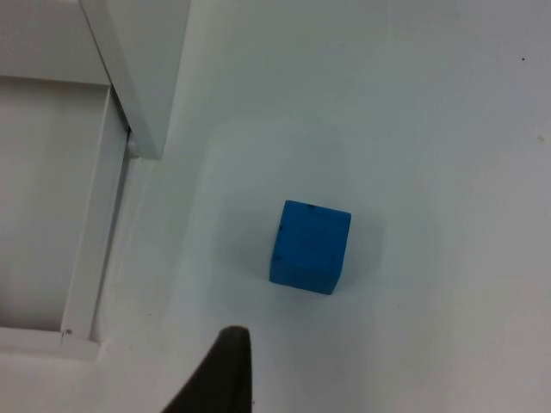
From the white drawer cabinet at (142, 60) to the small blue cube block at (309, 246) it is eighteen centimetres.
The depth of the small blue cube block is thirty-seven centimetres.
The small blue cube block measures five centimetres across.
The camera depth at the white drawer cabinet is thirty-eight centimetres.
